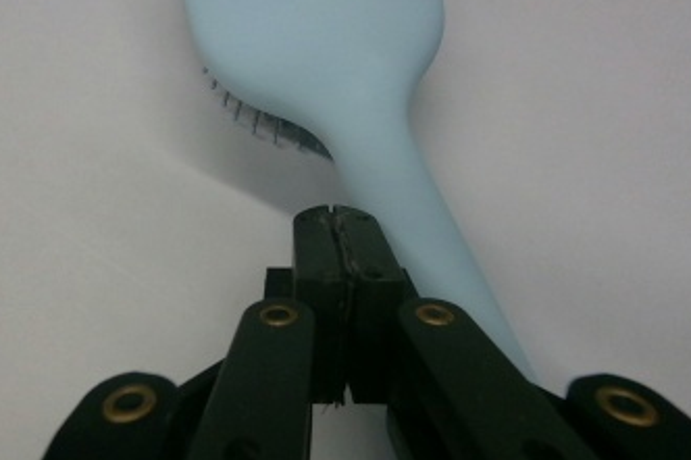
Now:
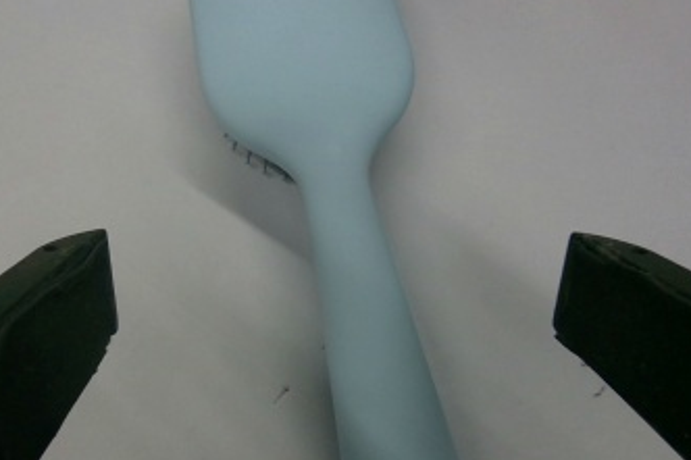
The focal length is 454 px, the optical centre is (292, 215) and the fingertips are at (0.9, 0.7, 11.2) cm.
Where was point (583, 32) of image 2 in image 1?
out of view
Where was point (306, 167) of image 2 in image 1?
[333, 119]
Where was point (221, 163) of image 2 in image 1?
[221, 139]
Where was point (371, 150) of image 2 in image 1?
[407, 93]
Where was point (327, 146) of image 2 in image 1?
[355, 92]
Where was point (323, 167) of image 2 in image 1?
[353, 117]
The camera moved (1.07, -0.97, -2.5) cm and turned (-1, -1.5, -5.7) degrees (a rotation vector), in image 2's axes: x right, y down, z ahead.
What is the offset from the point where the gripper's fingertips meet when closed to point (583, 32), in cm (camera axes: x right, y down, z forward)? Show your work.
Match in image 1: out of view, so can't triangulate
Estimated depth ≈ 19.3 cm
Right of the camera ≈ 12.5 cm
Down from the camera ≈ -7.9 cm
Offset = (right, down, depth) − fingertips = (12.5, -7.9, 19.3) − (0.9, 0.7, 11.2) = (11.6, -8.6, 8.1) cm
Between the fingers? no
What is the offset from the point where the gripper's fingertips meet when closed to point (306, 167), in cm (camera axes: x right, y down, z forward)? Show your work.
Match in image 1: (333, 119)
Lens distortion: small
With the camera's turn undone = (333, 119) rotated by (1, 1.5, 5.7) degrees = (355, 116)
Shift in y = 116 − 167 = -51 px
Pixels from centre = 116 − 215 = -99 px
Depth = (focal length × move down − pixels from centre × move ahead) ÷ shift = (454 × (-0.97) − (-99) × (-2.5)) ÷ (-51) = (-440.38 − 247.5) ÷ (-51) = -687.88 ÷ (-51) = 13.5 cm
Right of the camera = (x − centre x) × depth ÷ focal length = (306 − 292) × 13.5 ÷ 454 = 0.4 cm
Down from the camera = (y − centre y) × depth ÷ focal length = (167 − 215) × 13.5 ÷ 454 = -1.4 cm
Offset = (right, down, depth) − fingertips = (0.4, -1.4, 13.5) − (0.9, 0.7, 11.2) = (-0.5, -2.1, 2.3) cm
Between the fingers? no
